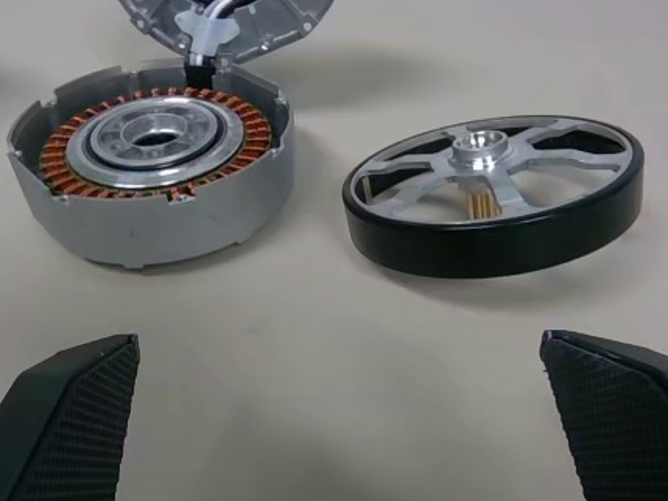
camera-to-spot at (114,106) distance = 0.214 m
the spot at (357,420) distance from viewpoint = 0.136 m
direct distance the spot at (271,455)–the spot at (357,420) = 0.021 m
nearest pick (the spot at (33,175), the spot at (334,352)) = the spot at (334,352)
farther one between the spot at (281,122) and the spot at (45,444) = the spot at (281,122)
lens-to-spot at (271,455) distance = 0.128 m
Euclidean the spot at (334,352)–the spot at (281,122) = 0.089 m
